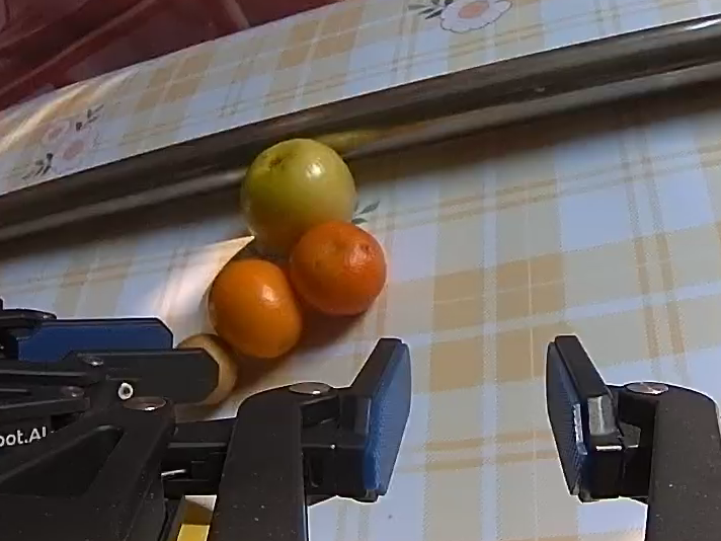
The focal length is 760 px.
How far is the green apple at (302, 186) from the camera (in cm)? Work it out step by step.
Actual span ≈ 4.6 cm
Edges: (245, 216), (345, 165)
Apparent span = sqrt((345 - 245)^2 + (216 - 165)^2) = 112 px
Depth = focal length * actual span / apparent span = 760 * 4.6 / 112 = 31.2 cm
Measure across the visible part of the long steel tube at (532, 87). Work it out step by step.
Actual span ≈ 2.6 cm
Edges: (525, 55), (539, 117)
Apparent span = sqrt((539 - 525)^2 + (117 - 55)^2) = 64 px
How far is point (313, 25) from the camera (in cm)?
44.0
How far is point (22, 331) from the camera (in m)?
0.222
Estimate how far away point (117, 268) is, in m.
0.344
